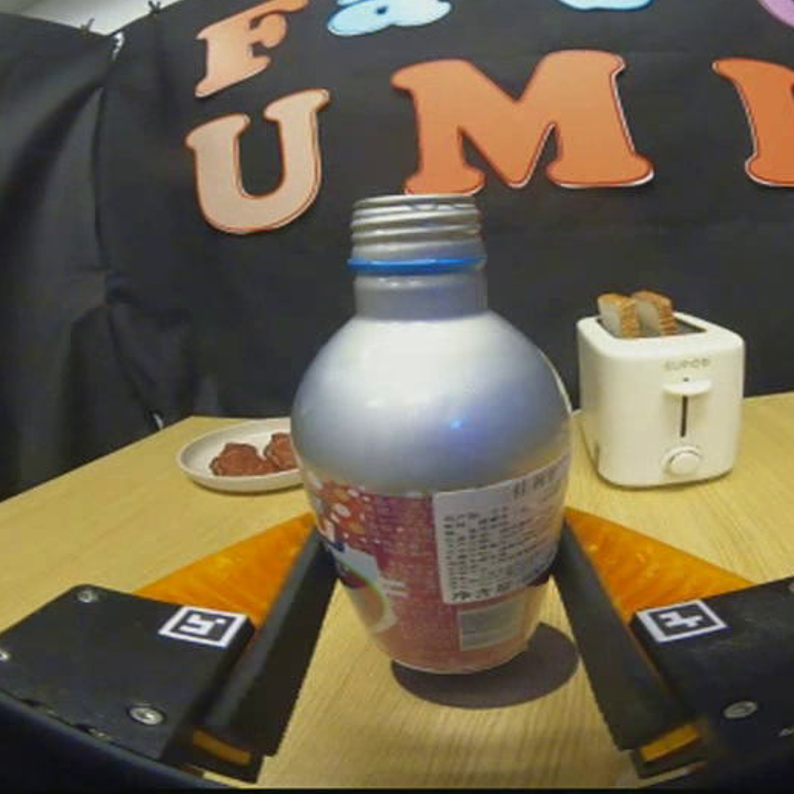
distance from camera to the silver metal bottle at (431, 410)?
Somewhere near 97 mm.

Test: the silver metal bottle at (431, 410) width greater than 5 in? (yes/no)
no

